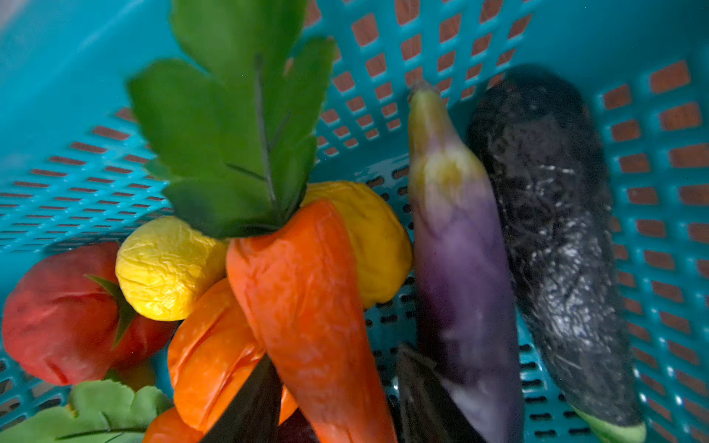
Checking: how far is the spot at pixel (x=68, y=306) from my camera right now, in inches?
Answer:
The spot at pixel (x=68, y=306) sits about 4.9 inches away.
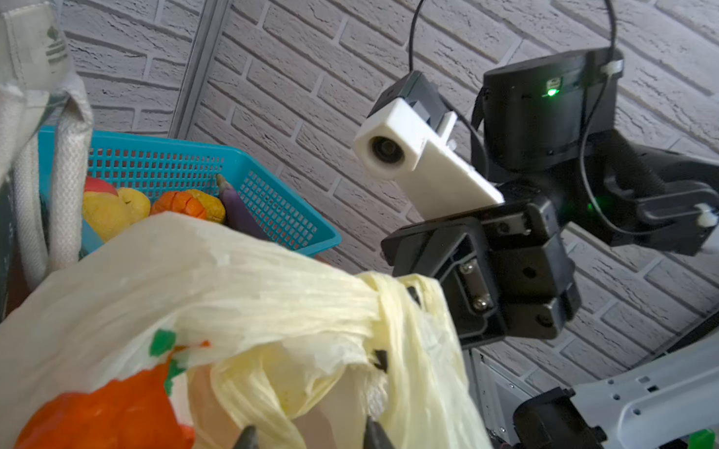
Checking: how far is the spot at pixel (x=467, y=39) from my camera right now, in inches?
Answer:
The spot at pixel (x=467, y=39) sits about 23.5 inches away.
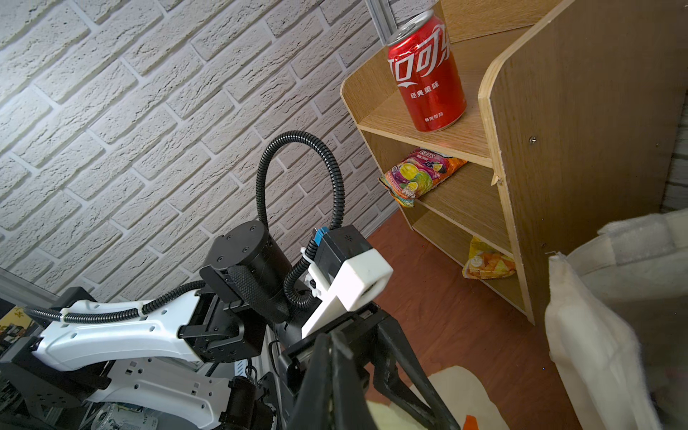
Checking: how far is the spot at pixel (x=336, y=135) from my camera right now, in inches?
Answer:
The spot at pixel (x=336, y=135) sits about 26.7 inches away.
